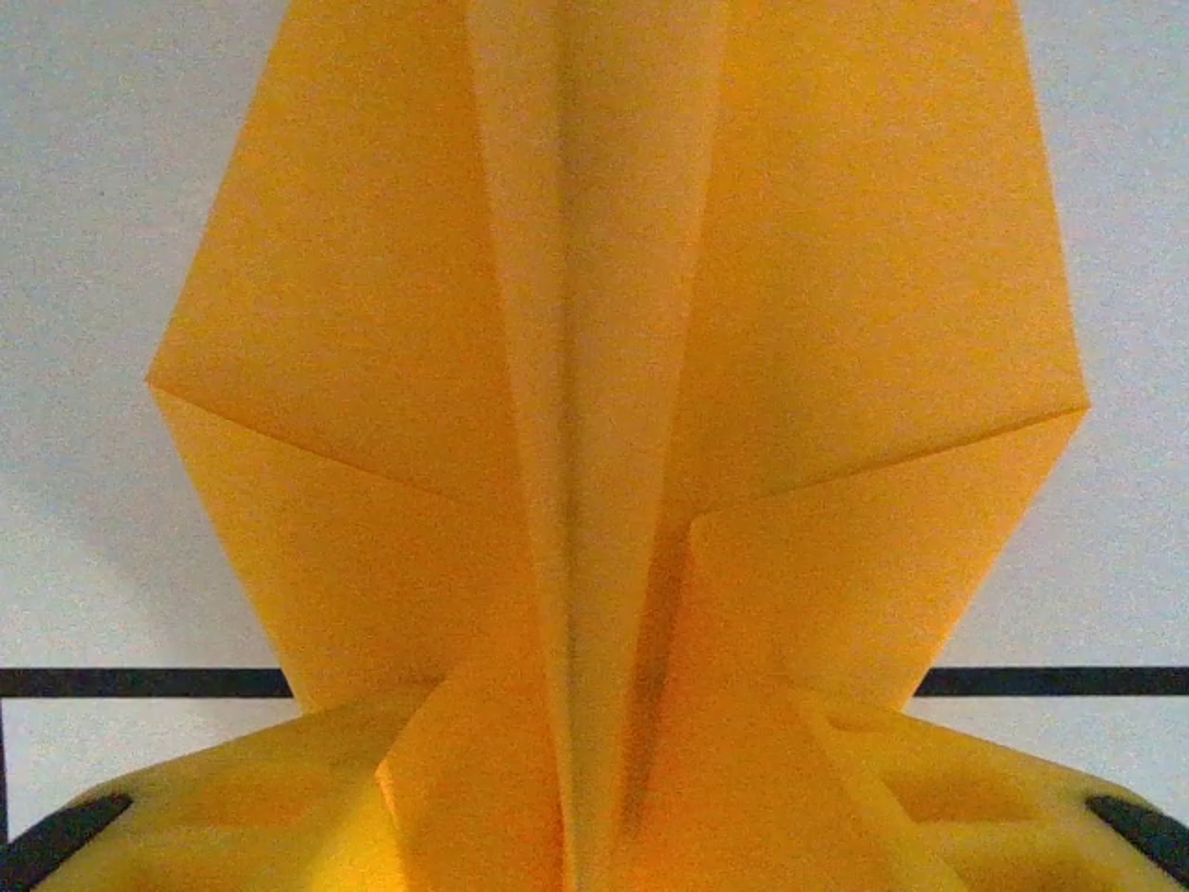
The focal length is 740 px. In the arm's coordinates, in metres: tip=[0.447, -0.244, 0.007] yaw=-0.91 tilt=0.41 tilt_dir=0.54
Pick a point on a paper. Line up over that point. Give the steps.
Paper: pixel (614, 372)
Spot straight below the gripper: (602, 718)
Gap right in the image ≈ 0.001 m
Gap up in the image ≈ 0.044 m
Image right, in the arm's axes = (cos(yaw), sin(yaw)) = (cos(-0.91), sin(-0.91)) = (0.614, -0.790)
Image up, in the arm's axes = (-sin(yaw), cos(yaw)) = (0.790, 0.614)
Move = gap right × image right + gap up × image up = 0.001 × (0.614, -0.790) + 0.044 × (0.790, 0.614) = (0.035, 0.026) m
New position = tip + move = (0.447, -0.244) + (0.035, 0.026) = (0.482, -0.218) m
Distance to move = √(0.035² + 0.026²) = 0.044 m
Lined up before moving (within 0.02 m)? 0.044 ≥ 0.02, so no
